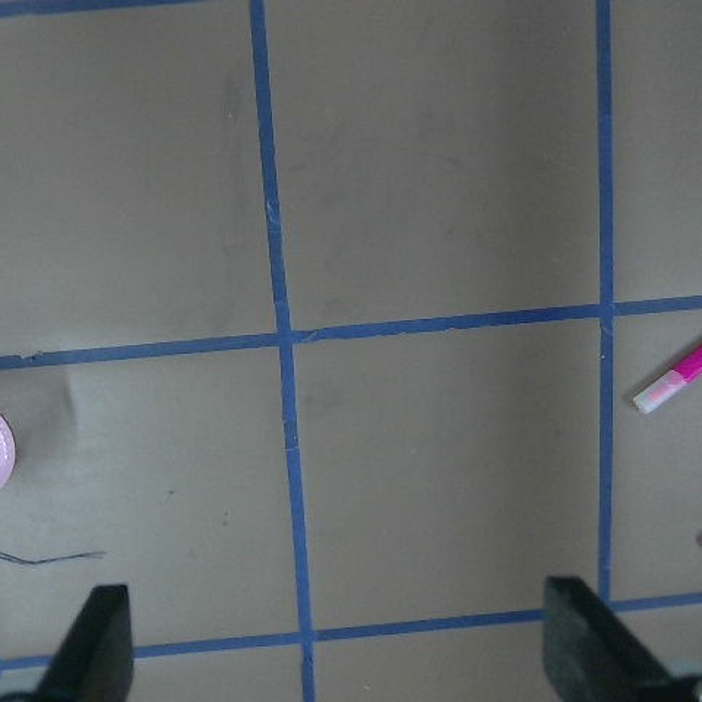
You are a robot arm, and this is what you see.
- A card covers exactly one half of the image, left or right. Which half must it be if the pink pen near (696, 366) is showing?
- left
- If you covered the half of the photo that doesn't show the pink pen near (696, 366), which half would stay visible, left or right?
- right
